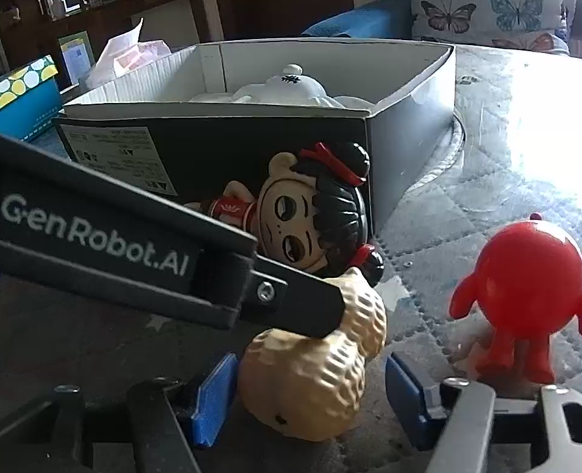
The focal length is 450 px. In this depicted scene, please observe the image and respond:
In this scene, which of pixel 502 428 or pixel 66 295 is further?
pixel 66 295

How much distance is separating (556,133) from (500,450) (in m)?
0.29

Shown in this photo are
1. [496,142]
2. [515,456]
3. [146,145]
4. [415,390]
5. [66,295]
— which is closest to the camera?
[415,390]

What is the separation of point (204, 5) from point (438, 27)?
154.9 cm

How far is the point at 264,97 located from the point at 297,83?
0.106 feet

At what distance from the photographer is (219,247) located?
0.08m

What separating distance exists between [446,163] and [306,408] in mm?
237

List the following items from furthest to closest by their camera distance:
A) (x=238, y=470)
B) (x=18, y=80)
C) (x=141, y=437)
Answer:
(x=18, y=80)
(x=238, y=470)
(x=141, y=437)

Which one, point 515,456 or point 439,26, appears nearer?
point 515,456

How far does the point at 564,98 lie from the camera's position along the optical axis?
0.38 metres

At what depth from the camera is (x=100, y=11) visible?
1.93m

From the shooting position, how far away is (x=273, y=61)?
16.65 inches

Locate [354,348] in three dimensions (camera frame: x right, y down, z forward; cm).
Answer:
(1.9, 3.4, 13.3)

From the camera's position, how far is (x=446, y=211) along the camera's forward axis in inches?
10.20

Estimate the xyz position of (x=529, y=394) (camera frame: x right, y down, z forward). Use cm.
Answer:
(9.3, 6.1, 15.2)

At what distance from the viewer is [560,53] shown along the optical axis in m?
1.26

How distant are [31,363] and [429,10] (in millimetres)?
1694

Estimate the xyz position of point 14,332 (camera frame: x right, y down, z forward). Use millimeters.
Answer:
(-168, 56, 234)

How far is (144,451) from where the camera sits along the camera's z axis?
0.07 metres

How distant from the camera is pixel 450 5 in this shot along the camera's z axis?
142.6cm

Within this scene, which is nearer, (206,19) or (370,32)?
(370,32)

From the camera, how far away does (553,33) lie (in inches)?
50.05

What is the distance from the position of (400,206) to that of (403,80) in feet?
0.50
